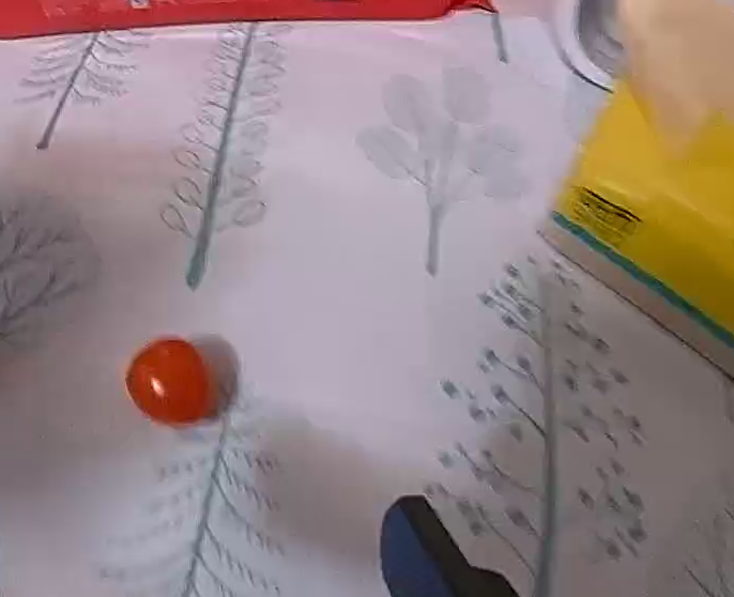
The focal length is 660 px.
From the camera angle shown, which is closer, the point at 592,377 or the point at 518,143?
the point at 592,377

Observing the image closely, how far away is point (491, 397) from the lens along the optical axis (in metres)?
0.229

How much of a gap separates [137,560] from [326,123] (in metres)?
0.197

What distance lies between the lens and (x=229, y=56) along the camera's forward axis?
30.5 centimetres

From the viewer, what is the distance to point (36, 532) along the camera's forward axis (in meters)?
0.186

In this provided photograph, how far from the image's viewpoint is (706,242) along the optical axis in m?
0.213

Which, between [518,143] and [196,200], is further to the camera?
[518,143]

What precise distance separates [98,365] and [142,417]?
2.7 centimetres

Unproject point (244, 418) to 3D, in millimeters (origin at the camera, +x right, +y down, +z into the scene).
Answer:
(-41, 41, 216)

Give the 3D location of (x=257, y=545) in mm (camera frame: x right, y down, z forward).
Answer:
(-32, 78, 195)

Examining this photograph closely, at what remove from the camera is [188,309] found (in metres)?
0.233

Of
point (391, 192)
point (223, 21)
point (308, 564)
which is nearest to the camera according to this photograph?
point (308, 564)

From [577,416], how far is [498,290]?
0.057 meters

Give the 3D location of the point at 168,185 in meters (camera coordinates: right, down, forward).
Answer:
(-0.081, -0.048, 0.261)

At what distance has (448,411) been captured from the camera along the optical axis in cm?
22.5

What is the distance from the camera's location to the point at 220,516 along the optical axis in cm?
19.8

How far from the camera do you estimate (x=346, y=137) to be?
0.927 feet

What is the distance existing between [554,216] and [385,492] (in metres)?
0.123

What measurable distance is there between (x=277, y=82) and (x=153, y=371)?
0.535 feet

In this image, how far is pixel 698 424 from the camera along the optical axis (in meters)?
0.232

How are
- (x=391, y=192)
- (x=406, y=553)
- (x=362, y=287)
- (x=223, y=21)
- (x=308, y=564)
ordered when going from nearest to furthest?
1. (x=406, y=553)
2. (x=308, y=564)
3. (x=362, y=287)
4. (x=391, y=192)
5. (x=223, y=21)

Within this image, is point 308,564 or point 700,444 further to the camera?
point 700,444

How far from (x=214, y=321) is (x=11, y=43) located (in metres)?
0.217
